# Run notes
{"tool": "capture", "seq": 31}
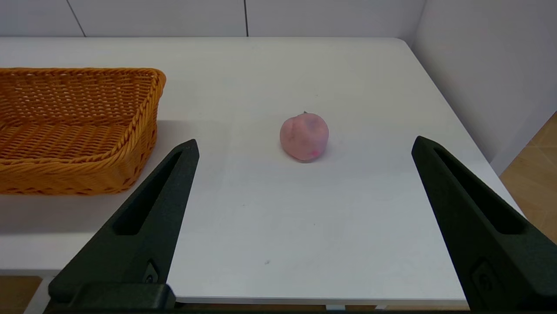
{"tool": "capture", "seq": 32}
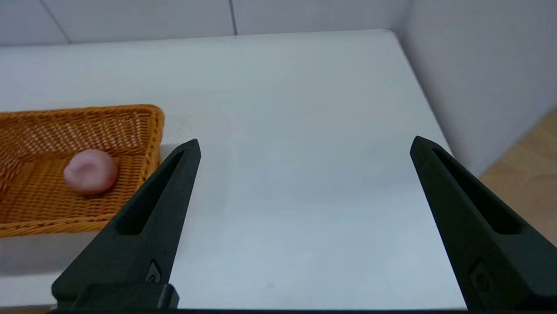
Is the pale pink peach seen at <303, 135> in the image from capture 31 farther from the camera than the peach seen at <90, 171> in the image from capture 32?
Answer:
no
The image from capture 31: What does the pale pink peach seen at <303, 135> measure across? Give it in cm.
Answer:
6.6
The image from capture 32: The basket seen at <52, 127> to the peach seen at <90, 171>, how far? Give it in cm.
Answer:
10.7
